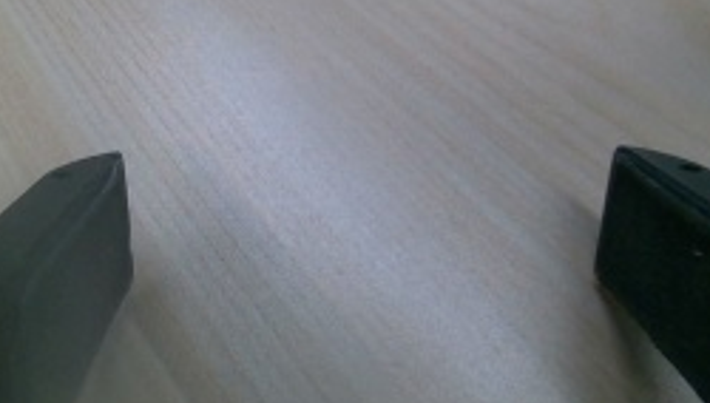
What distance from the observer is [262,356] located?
10.4cm

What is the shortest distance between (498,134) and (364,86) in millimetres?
28

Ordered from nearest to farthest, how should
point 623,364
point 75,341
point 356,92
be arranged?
point 75,341 → point 623,364 → point 356,92

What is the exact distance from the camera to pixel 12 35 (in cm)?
12.9

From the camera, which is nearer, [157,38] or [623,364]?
[623,364]

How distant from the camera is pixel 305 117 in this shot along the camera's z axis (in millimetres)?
122

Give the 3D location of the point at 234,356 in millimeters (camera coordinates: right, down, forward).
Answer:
(-20, 26, 104)

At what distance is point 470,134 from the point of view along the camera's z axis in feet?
0.395

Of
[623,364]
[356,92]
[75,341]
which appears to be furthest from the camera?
[356,92]

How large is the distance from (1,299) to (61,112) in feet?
0.238

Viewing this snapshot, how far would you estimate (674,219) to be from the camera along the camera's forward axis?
0.254 ft

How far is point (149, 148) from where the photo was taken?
0.389ft

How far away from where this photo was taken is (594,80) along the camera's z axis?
0.410ft

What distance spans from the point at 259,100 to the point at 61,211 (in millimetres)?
57

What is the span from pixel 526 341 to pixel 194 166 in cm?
6.7

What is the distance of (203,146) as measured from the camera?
0.391ft

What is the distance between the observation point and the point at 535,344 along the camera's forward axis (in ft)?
0.345

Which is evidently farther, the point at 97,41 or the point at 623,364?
the point at 97,41

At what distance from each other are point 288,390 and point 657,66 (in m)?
0.095

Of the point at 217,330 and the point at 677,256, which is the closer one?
the point at 677,256

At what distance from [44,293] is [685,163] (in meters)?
0.081

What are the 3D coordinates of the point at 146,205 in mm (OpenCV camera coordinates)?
(-39, 1, 114)

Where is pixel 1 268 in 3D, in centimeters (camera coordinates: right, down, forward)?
(-3.7, 0.7, 6.2)
